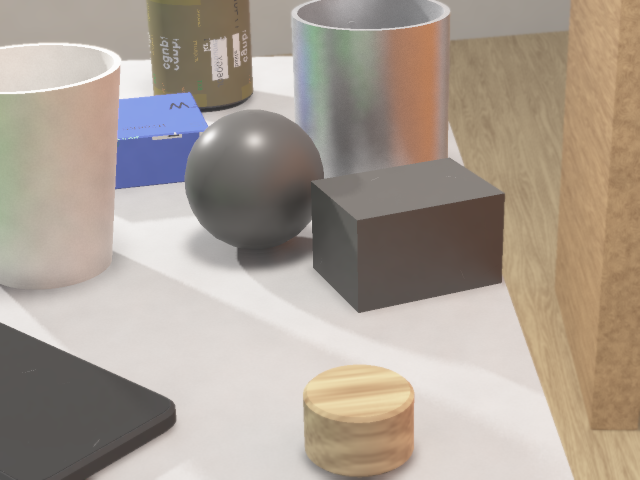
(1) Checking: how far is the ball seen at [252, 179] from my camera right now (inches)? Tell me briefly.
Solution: Close to 22.4 inches.
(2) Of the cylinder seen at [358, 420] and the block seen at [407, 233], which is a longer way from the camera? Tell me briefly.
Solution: Looks like the block.
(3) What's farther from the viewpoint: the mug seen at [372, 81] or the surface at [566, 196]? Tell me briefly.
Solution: the surface at [566, 196]
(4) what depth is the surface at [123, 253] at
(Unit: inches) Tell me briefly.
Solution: About 23.9 inches.
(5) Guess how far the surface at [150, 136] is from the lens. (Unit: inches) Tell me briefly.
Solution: Roughly 26.8 inches.
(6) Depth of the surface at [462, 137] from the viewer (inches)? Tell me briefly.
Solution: Close to 131.7 inches.
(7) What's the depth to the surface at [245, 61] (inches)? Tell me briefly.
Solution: Approximately 32.0 inches.
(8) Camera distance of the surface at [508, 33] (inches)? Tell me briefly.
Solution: Around 170.0 inches.
